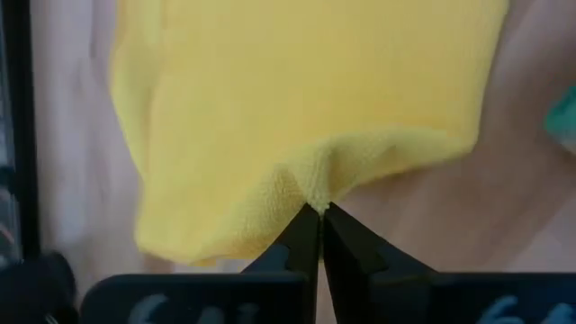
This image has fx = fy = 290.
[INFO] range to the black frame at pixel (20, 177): 0.320 m
